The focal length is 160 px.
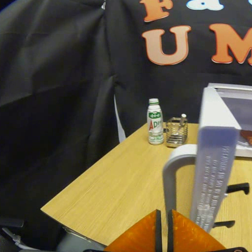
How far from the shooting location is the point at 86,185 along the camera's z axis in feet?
1.368

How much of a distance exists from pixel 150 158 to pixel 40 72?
2.217ft

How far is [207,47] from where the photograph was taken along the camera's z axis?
70.2cm

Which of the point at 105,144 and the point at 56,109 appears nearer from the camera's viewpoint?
the point at 56,109

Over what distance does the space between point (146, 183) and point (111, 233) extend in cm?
17.6

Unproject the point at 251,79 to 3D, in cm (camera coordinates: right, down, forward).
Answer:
(63.9, -32.4, 63.7)

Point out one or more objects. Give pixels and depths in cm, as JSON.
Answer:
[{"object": "wooden table", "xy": [119, 189], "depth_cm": 37.8}]

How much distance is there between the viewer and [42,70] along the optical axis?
0.665m

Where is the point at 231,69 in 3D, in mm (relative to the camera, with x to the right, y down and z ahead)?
(532, -377, 681)

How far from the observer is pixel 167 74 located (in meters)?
0.885

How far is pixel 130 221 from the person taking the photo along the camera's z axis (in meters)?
0.268

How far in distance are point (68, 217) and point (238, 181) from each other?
1.392 feet

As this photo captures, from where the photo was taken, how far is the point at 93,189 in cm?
39.2

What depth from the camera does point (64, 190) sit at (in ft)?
1.329

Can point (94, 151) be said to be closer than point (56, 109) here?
No

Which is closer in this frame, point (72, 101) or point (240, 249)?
point (240, 249)

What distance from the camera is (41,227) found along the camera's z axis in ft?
2.071

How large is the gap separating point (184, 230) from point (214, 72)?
2.924 feet
